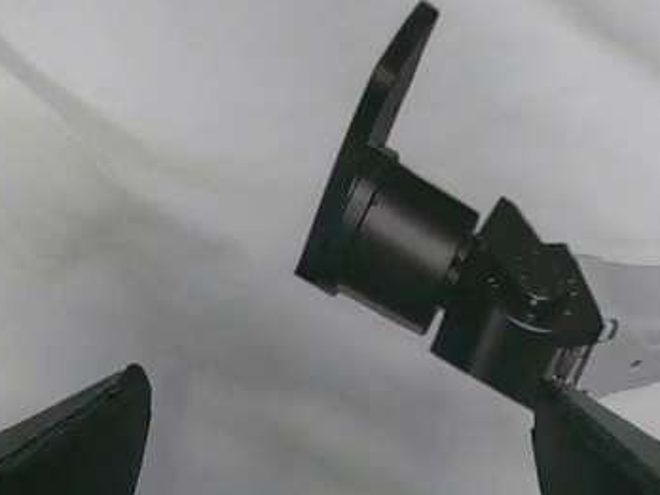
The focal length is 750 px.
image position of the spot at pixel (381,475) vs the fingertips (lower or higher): lower
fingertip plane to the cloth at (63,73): 2.8 inches
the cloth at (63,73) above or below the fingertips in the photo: above
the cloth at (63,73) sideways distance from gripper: 2.6 inches to the left
